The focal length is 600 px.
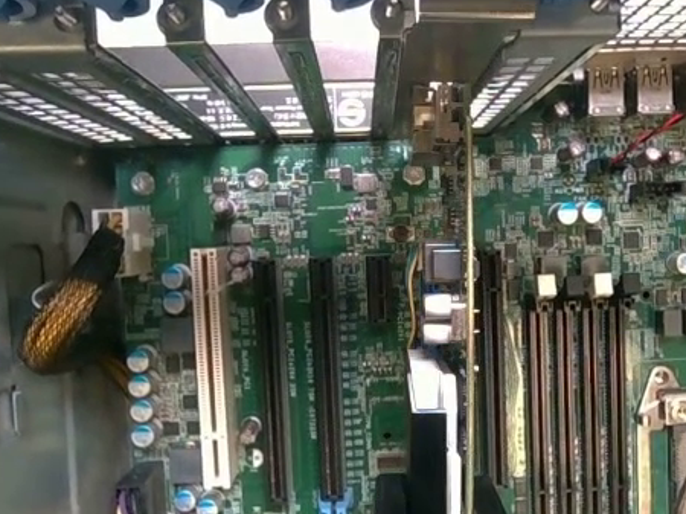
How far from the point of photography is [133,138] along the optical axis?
209 mm

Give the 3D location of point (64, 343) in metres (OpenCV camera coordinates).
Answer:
(-0.073, 0.023, 0.164)

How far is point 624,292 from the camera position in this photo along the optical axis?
20.6 centimetres

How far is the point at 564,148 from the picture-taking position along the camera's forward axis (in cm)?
22.1

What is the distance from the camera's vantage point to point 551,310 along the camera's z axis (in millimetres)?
220

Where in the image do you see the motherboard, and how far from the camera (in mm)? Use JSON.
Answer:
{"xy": [284, 199], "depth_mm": 227}

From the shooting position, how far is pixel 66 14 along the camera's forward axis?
11.6 cm

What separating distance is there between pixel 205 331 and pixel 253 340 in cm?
2.0

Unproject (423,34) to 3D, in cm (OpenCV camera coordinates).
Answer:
(1.6, -4.4, 11.8)

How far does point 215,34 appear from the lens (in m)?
0.118

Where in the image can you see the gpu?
[432,452]

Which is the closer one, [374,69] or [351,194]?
[374,69]

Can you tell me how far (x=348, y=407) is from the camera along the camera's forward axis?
0.228m

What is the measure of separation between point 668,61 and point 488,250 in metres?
0.090

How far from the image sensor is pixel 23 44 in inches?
4.62

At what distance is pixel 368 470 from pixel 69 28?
0.177m

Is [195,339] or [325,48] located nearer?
[325,48]

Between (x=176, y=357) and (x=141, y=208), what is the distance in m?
0.057

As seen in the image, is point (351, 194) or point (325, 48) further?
point (351, 194)
